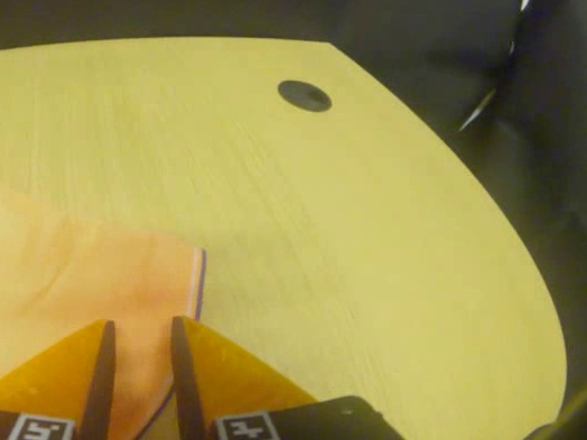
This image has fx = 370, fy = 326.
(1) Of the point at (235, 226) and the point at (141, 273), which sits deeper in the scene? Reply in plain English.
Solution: Looks like the point at (235, 226).
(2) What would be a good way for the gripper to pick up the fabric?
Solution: Pinch it by an edge or corner.
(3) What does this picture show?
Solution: A gripper with two orange-yellow fingers is over a pale wooden tabletop with a peach-orange cloth on the left and a dark round disc set near the far edge.
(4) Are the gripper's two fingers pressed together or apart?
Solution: The fingers are apart, with a gap between them.
